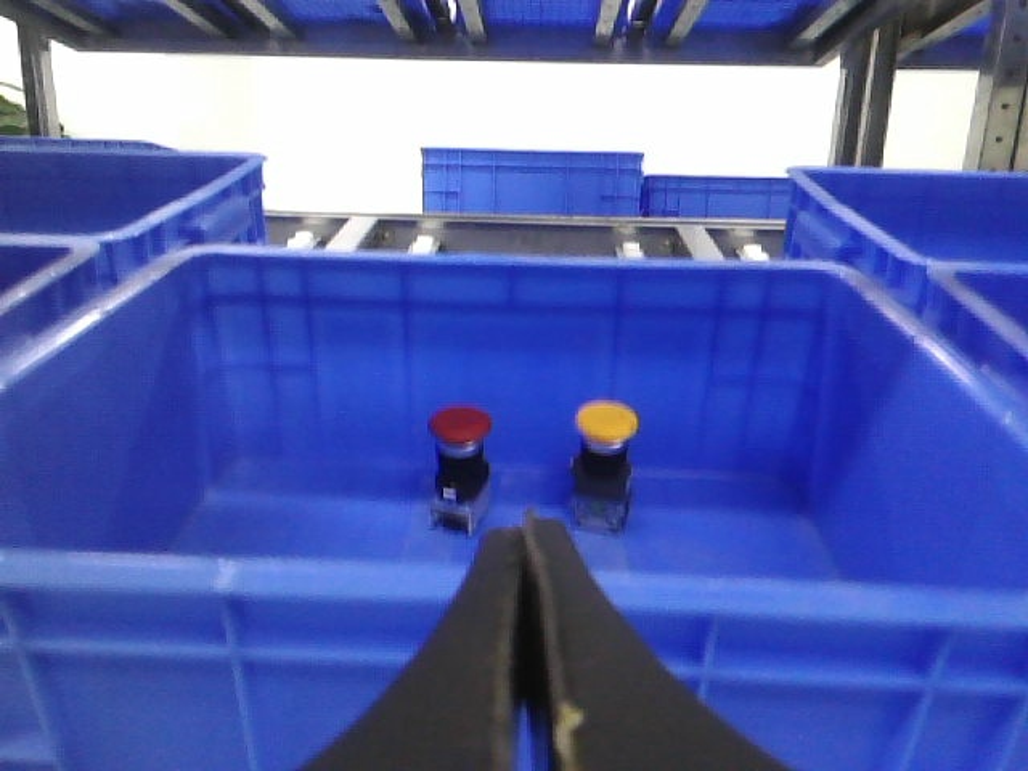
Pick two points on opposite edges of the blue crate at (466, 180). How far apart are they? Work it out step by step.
Real size ≈ 43.2 cm
Edges: (422, 180), (641, 183)
Size in the image = √((641 − 422)² + (183 − 180)²) = 219 px
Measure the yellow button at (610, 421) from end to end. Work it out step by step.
Real size ≈ 3.7 cm
Edges: (577, 421), (638, 421)
Size in the image = 638 − 577 = 61 px
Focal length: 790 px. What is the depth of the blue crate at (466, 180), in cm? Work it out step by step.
Distance = focal length × real size ÷ size in the image = 790 × 43.2 ÷ 219 = 155.8 cm
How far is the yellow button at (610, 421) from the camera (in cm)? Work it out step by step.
Distance = focal length × real size ÷ size in the image = 790 × 3.7 ÷ 61 = 47.9 cm
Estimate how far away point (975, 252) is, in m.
0.835
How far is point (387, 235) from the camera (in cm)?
118.8
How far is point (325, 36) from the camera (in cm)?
210.5
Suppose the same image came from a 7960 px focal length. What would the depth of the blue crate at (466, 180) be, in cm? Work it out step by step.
Distance = focal length × real size ÷ size in the image = 7960 × 43.2 ÷ 219 = 1570.2 cm
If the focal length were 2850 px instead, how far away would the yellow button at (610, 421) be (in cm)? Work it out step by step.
Distance = focal length × real size ÷ size in the image = 2850 × 3.7 ÷ 61 = 172.9 cm
